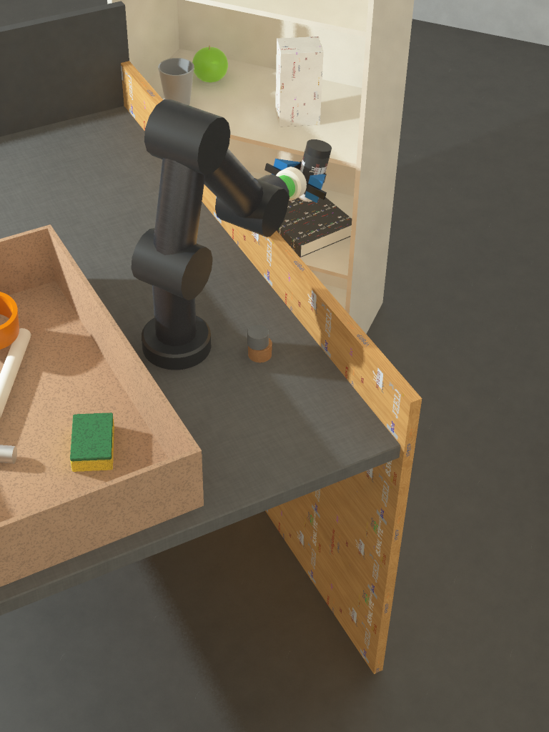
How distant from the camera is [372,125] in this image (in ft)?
8.009

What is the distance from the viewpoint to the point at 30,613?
7.672 feet

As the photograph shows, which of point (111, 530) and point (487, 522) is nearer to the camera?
point (111, 530)

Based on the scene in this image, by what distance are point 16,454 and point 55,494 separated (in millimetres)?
99

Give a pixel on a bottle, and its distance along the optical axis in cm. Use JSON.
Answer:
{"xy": [314, 160], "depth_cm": 214.9}

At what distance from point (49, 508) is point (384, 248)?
5.030 feet

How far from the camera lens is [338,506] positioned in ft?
7.024

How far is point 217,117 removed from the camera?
5.607 ft

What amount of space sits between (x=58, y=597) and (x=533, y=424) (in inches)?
45.75

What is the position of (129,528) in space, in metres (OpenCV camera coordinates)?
(-0.208, 0.233, 1.673)

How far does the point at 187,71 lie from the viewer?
8.472 feet

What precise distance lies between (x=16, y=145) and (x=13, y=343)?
2.128 ft

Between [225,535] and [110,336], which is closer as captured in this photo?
[110,336]

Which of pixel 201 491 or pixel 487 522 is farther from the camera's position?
pixel 487 522

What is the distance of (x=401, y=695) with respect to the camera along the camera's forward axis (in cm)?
221.7

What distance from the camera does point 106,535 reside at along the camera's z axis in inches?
65.24

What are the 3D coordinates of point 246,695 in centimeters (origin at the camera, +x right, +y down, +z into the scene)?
(-5.2, 62.4, 221.3)

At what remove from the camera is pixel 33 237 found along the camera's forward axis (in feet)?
6.608
